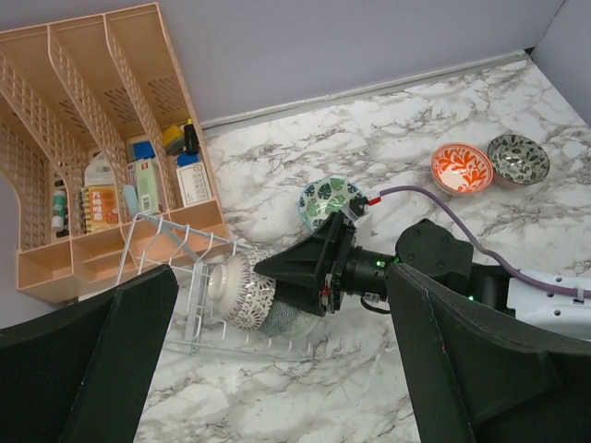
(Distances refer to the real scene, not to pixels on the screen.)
The Euclidean distance from the spot at pixel column 409, row 111 to the spot at pixel column 59, row 148 measures 27.8 inches.
The 3D distance between the spot at pixel column 454, row 342 and the spot at pixel column 409, row 134 comes to 30.0 inches.
The spot at pixel column 454, row 342 lies at roughly 3.4 inches from the camera.
The estimated depth of the spot at pixel column 409, row 134 from the camera is 30.8 inches.
When the spot at pixel column 419, row 310 and the spot at pixel column 307, row 131 are compared by camera distance, the farther is the spot at pixel column 307, row 131.
The distance separating the spot at pixel column 419, row 310 and the spot at pixel column 307, row 131 is roughly 28.2 inches.
The picture puts the spot at pixel column 59, row 148 at a depth of 24.9 inches.
